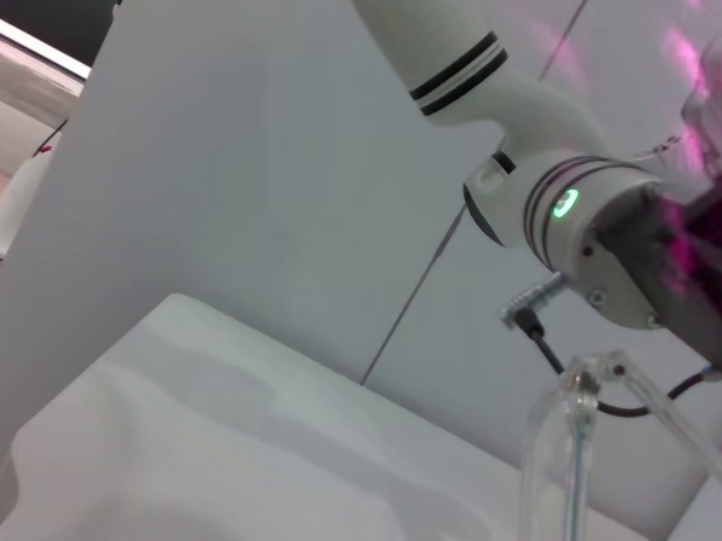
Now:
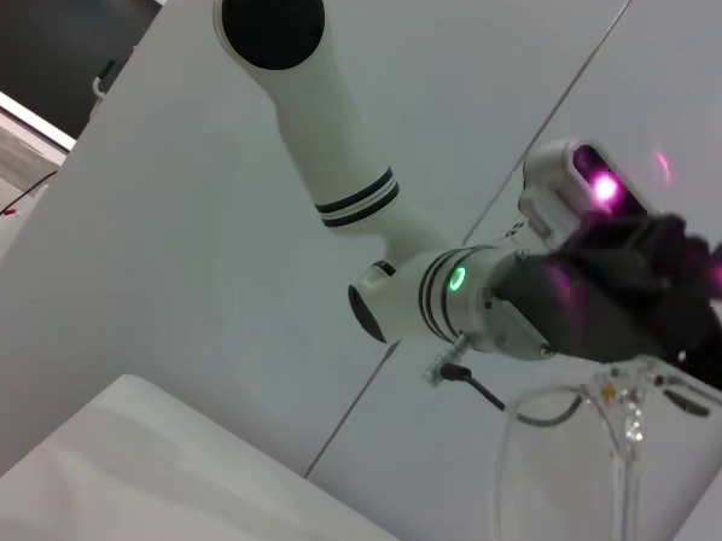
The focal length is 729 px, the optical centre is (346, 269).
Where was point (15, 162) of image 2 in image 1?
[46, 102]
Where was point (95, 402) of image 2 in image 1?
[146, 321]
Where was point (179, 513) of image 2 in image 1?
[239, 422]
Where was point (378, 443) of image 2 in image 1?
[432, 346]
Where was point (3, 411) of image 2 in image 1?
[58, 338]
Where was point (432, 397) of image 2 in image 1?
[485, 296]
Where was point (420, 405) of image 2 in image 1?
[473, 304]
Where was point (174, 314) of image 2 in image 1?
[215, 231]
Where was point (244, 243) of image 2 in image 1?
[279, 151]
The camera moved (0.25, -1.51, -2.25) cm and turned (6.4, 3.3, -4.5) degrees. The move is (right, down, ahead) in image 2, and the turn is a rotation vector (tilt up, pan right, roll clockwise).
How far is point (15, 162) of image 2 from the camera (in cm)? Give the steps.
Match in image 1: (46, 102)
Lens distortion: small
Without the rotation = (46, 102) rotated by (-6.4, -3.3, 4.5) degrees = (14, 158)
Parallax in y = 158 - 162 = -4 px, too small to triangulate
Depth ≈ 421.8 cm
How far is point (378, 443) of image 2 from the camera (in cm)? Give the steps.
Match in image 1: (432, 346)
Lens distortion: small
Without the rotation = (432, 346) rotated by (-6.4, -3.3, 4.5) degrees = (381, 434)
Parallax in y = 434 - 443 = -9 px, too small to triangulate
Depth ≈ 77.0 cm
